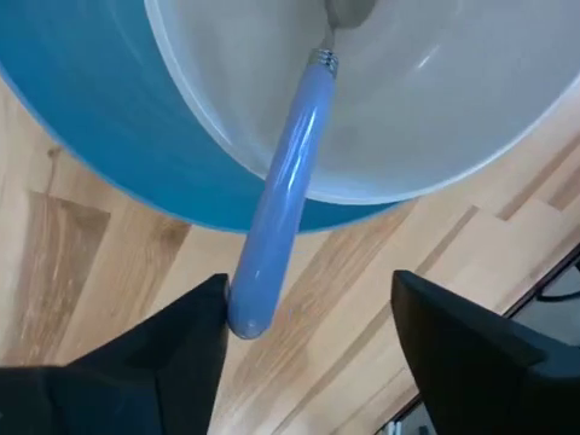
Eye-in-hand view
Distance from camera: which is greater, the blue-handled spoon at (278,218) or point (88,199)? Point (88,199) sits farther back.
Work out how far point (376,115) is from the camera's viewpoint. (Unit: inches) I'd estimate 6.3 inches.
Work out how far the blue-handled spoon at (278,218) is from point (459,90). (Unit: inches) Just about 4.2 inches.
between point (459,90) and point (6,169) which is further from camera Point (6,169), it's more distant.
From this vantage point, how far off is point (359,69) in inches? About 6.4 inches from the camera.
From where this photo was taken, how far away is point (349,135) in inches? Around 6.0 inches.
